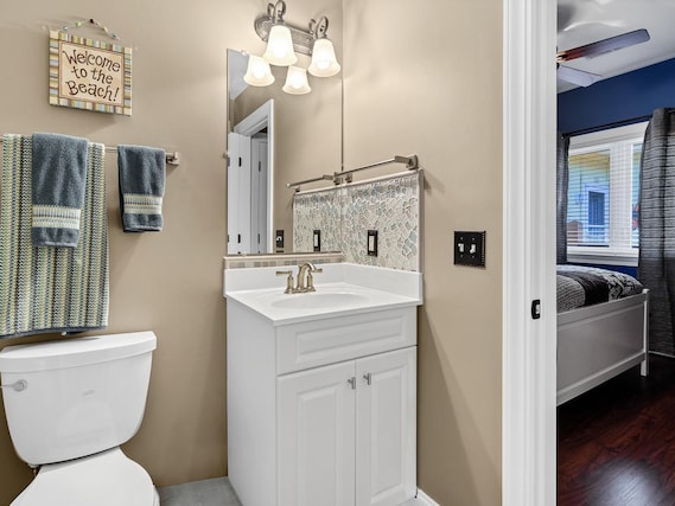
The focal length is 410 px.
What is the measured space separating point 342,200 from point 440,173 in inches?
26.0

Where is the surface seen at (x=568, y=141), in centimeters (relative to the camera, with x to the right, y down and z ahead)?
(235, -113, 423)

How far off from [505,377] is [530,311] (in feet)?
0.74

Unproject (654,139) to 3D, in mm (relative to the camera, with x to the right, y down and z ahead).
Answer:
(2599, -936, 3449)

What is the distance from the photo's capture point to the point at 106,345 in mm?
1417

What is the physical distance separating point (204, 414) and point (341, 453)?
0.69m

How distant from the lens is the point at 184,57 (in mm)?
1688

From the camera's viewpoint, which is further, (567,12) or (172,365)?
(567,12)

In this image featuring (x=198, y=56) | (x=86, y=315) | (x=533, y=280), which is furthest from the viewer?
(x=198, y=56)

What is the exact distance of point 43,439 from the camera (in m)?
1.30

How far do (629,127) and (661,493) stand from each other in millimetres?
3247

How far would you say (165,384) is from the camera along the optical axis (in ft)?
5.53

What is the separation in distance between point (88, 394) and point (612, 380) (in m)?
3.28

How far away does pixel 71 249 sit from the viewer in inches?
56.4

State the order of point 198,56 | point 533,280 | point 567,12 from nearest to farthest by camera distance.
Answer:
point 533,280 < point 198,56 < point 567,12

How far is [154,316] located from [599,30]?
347 cm

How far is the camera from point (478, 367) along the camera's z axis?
4.53 ft

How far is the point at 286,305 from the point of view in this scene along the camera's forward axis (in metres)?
1.72

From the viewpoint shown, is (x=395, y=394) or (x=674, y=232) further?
(x=674, y=232)

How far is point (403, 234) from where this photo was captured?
167cm

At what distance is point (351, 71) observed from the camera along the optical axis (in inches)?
79.0

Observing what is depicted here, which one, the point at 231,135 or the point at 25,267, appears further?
the point at 231,135

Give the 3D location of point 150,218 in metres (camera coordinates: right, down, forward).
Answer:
(-0.72, -0.13, 1.54)
